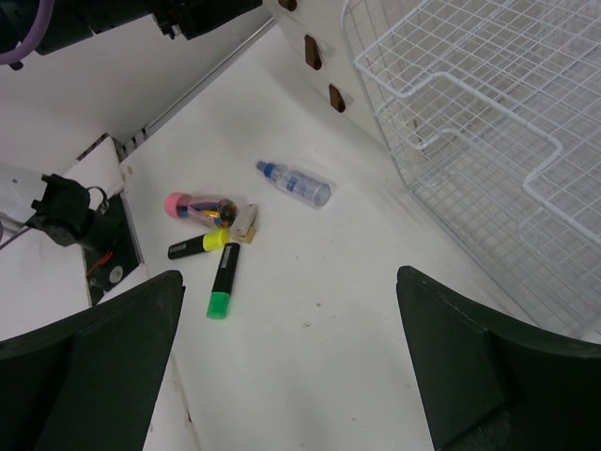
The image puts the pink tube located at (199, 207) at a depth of 53.0 cm.
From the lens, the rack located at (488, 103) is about 21.1 cm away.
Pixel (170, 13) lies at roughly 32.1 cm from the camera.
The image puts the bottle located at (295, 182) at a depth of 50.5 cm.
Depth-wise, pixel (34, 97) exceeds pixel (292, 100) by 12.6 cm.
